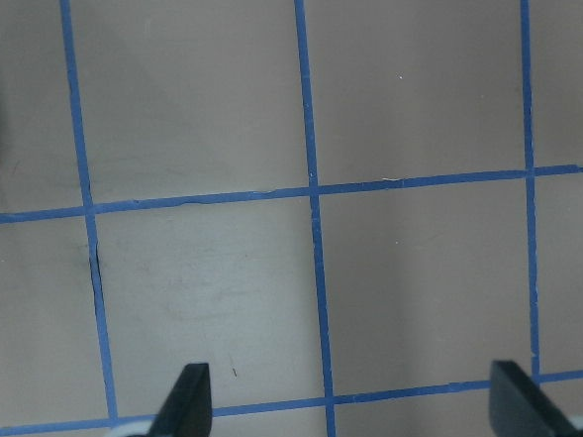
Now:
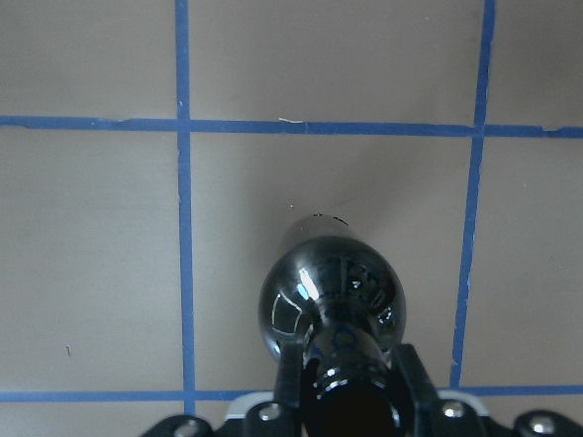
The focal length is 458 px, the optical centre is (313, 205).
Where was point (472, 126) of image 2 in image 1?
[525, 169]
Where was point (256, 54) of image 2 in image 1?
[363, 135]
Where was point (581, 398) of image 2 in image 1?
out of view
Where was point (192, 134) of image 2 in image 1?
[320, 196]
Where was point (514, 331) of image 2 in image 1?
[577, 324]
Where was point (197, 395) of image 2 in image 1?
[335, 400]
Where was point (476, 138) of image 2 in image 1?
[529, 178]
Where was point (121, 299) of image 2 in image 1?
[273, 327]
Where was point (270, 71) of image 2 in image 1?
[374, 146]
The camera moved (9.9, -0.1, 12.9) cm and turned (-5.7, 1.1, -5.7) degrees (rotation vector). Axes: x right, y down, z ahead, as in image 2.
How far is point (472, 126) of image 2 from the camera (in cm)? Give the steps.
In image 1: (525, 169)
Lens distortion: small
Corrected for the turn = (525, 169) rotated by (5.7, -1.1, 5.7) degrees = (521, 144)
Disparity in x = 521 − 472 = 49 px
Pixels from centre = 521 − 313 = 208 px
Depth = (focal length × move right − pixels from centre × move ahead) ÷ disparity = (458 × 9.9 − 208 × 12.9) ÷ 49 = (4534.2 − 2683.2) ÷ 49 = 1851 ÷ 49 = 37.8 cm
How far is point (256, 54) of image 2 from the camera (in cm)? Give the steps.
In image 1: (363, 135)
Lens distortion: small
Corrected for the turn = (363, 135) rotated by (5.7, -1.1, 5.7) degrees = (364, 93)
Disparity in x = 364 − 256 = 108 px
Pixels from centre = 364 − 313 = 51 px
Depth = (focal length × move right − pixels from centre × move ahead) ÷ disparity = (458 × 9.9 − 51 × 12.9) ÷ 108 = (4534.2 − 657.9) ÷ 108 = 3876.3 ÷ 108 = 35.9 cm
